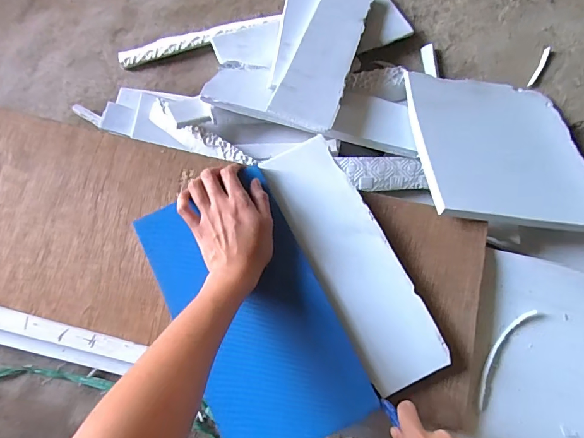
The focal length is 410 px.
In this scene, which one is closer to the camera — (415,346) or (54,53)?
(415,346)

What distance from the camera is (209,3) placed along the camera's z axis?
2.201 ft

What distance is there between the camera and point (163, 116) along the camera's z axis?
56.9 cm

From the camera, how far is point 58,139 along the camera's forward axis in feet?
1.66

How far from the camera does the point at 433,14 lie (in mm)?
643

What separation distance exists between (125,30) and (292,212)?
0.45 m

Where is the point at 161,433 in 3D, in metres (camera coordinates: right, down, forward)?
(-0.078, 0.128, 0.247)

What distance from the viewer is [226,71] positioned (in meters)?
0.55

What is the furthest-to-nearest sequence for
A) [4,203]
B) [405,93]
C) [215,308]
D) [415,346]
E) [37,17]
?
[37,17] → [405,93] → [4,203] → [415,346] → [215,308]

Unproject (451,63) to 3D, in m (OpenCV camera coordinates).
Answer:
(0.240, -0.234, 0.612)

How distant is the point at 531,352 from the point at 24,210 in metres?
0.59

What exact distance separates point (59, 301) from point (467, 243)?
45.6 centimetres

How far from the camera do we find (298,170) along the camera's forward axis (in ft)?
1.55

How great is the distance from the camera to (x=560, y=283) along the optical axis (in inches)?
17.84

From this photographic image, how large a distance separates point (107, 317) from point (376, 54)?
20.13 inches

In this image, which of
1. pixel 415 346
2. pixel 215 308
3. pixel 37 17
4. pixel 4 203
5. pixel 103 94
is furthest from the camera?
pixel 37 17

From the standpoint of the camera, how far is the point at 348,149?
54.0cm

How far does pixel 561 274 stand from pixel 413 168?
208mm

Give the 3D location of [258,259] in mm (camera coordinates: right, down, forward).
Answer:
(-33, 40, 409)

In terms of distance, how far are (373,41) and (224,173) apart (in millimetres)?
338

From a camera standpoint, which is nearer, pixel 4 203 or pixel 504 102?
pixel 4 203

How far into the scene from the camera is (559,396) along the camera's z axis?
16.65 inches

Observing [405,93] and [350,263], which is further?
[405,93]
